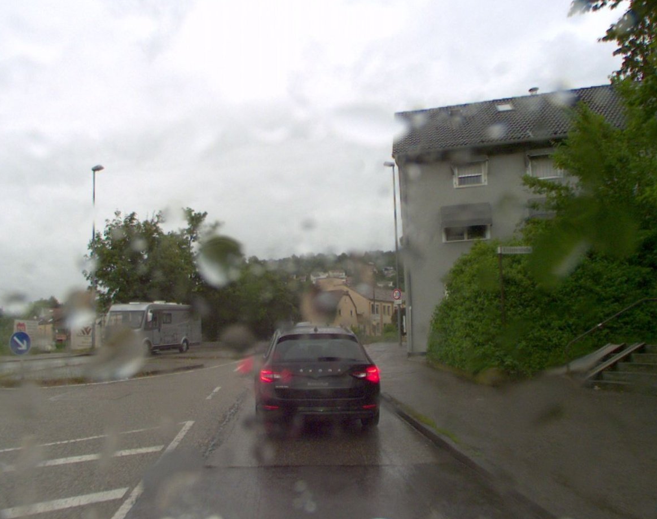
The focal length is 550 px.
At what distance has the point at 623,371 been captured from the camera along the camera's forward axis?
10495 mm

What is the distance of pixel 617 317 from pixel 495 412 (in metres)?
5.80

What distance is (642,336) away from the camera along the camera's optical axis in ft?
41.4

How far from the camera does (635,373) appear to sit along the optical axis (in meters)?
10.1

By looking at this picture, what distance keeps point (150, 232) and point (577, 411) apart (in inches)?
1103

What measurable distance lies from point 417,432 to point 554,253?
7.10 metres

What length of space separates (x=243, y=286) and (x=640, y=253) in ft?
122

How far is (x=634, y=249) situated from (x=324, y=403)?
1088cm

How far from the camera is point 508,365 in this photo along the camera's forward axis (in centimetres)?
1154

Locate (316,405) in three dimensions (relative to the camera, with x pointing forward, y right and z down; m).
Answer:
(6.65, -0.18, 1.79)

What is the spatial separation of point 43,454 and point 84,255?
1083 inches

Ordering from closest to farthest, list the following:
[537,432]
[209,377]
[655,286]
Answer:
[537,432] → [655,286] → [209,377]

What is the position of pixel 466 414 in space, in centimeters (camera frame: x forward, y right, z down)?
(812, 198, 226)

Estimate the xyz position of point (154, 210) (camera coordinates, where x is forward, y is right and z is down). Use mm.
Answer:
(33586, -10996, -2950)

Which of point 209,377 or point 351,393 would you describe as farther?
point 209,377

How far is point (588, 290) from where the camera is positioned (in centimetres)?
1272

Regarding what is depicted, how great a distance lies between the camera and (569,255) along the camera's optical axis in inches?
500

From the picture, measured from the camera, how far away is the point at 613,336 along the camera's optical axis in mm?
12404

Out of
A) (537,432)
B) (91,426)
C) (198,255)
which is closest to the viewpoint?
(537,432)

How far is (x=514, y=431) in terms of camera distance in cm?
696

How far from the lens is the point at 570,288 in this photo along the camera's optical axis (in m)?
12.6

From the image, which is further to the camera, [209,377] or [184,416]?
[209,377]

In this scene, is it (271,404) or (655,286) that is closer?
(271,404)
